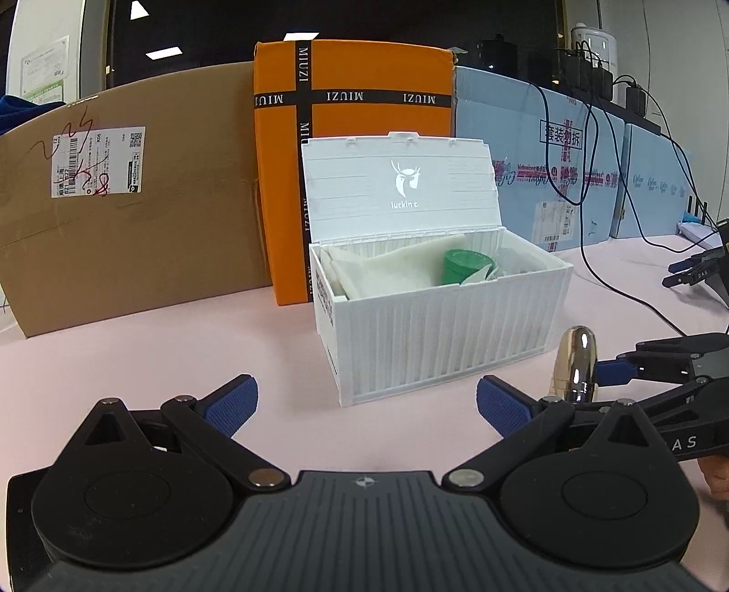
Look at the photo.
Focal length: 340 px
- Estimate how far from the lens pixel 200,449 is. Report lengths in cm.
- 6.9 cm
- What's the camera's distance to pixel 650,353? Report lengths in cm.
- 17.7 cm
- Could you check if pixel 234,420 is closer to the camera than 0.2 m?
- Yes
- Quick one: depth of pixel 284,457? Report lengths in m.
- 0.215 m
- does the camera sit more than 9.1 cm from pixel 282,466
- Yes
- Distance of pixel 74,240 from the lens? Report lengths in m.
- 0.298 m
